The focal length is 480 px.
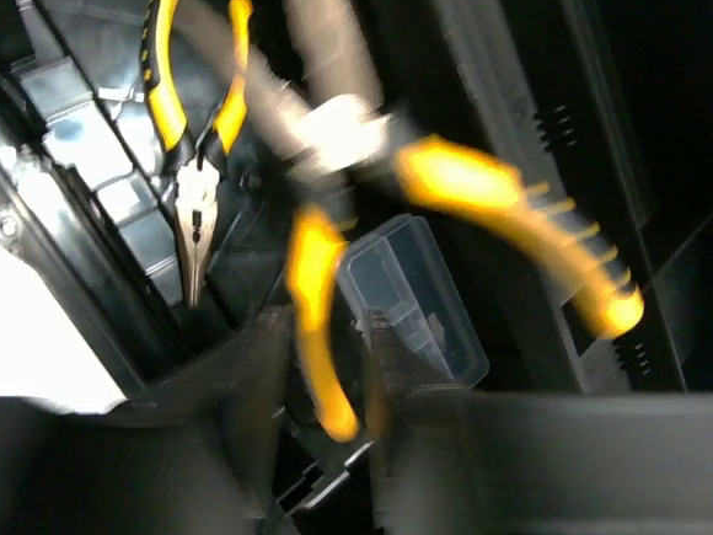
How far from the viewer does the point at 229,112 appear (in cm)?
25.1

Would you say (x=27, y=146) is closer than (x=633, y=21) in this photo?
Yes

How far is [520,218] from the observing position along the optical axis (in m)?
0.134

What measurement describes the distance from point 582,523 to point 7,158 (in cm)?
16.2

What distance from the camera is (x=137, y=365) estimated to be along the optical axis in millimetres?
157

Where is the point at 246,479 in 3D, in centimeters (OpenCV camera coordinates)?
(-2.1, 4.0, 9.1)

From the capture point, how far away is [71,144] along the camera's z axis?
228mm

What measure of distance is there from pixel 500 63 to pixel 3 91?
0.547 feet

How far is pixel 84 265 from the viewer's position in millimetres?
148

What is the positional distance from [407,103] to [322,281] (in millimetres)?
67

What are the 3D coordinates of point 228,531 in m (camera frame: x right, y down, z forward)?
(-0.021, 0.044, 0.079)

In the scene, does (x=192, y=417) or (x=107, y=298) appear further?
(x=107, y=298)

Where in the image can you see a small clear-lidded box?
(418, 304)

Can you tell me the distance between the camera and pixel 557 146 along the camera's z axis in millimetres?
193

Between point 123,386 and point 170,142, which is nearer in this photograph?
point 123,386

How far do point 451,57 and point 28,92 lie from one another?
198mm

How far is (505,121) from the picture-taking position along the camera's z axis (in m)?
0.152

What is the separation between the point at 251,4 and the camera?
0.262m
